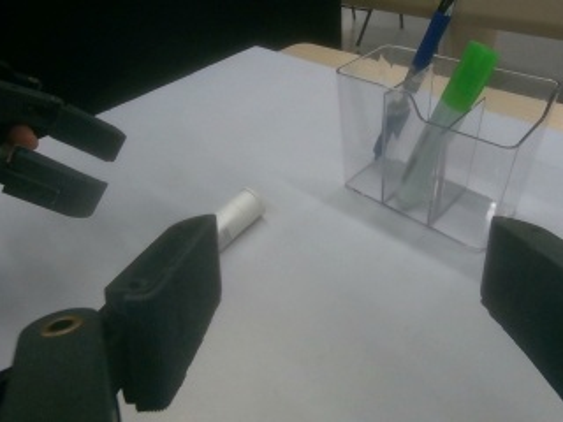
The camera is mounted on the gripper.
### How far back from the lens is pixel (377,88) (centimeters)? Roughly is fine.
approx. 24 cm

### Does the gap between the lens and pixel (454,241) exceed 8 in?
yep

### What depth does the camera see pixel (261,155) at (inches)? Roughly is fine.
approx. 15 in

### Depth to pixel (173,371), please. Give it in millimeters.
approx. 72 mm

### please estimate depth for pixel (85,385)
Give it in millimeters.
approx. 50 mm

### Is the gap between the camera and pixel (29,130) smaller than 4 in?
nope

